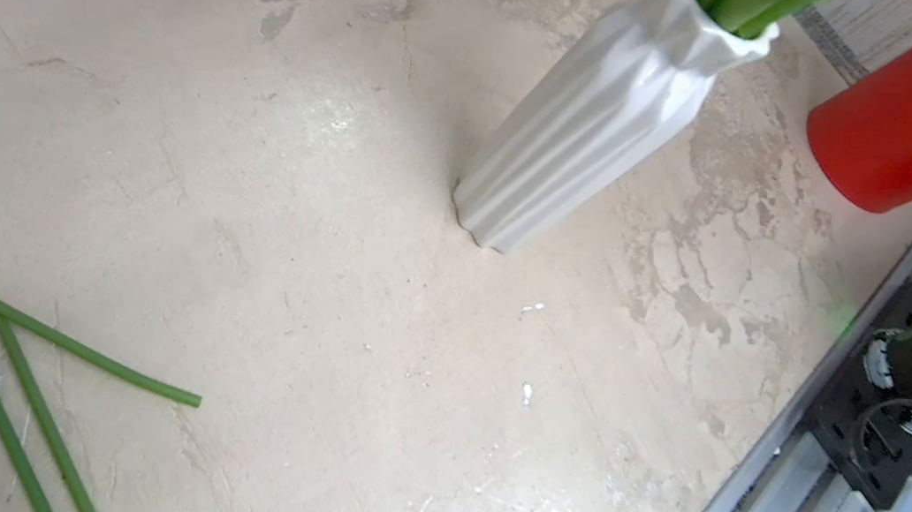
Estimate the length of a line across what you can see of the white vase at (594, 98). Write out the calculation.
True size ≈ 5.6 cm
Edge pixels: (560, 60), (645, 155)
Apparent size = √((645 − 560)² + (155 − 60)²) = 127 px
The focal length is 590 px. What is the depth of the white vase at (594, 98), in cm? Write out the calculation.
Depth = focal length × true size ÷ apparent size = 590 × 5.6 ÷ 127 = 26.0 cm
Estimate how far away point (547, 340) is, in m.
0.36
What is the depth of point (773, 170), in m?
0.50
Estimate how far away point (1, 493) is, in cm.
24.0
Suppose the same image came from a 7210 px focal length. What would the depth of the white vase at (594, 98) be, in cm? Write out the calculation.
Depth = focal length × true size ÷ apparent size = 7210 × 5.6 ÷ 127 = 317.9 cm
